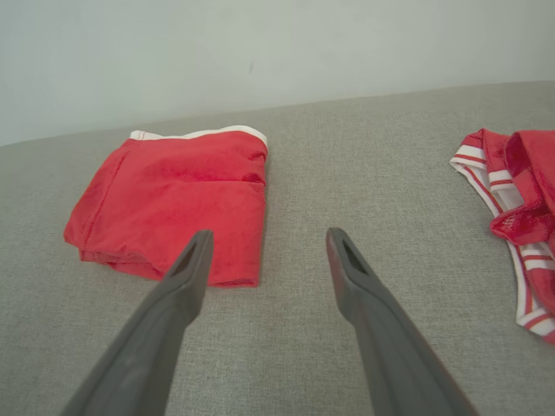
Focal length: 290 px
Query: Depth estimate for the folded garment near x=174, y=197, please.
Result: Looking through the camera, the folded garment near x=174, y=197 is about 0.24 m away.
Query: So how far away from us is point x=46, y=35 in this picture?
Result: The range from the camera to point x=46, y=35 is 0.51 m.
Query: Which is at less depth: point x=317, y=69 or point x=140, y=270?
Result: Between point x=317, y=69 and point x=140, y=270, the one more in the foreground is point x=140, y=270.
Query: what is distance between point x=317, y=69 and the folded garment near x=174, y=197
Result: The real-world distance between point x=317, y=69 and the folded garment near x=174, y=197 is approximately 0.40 m.
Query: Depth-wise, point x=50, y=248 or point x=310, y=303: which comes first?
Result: Of point x=310, y=303 and point x=50, y=248, the one nearer the lens is point x=310, y=303.
